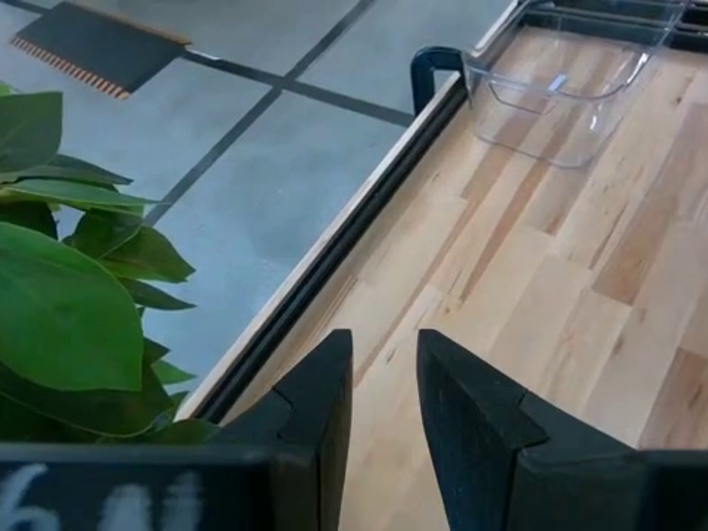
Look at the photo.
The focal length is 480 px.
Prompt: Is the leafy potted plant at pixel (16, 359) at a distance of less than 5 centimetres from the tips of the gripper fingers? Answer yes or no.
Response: no

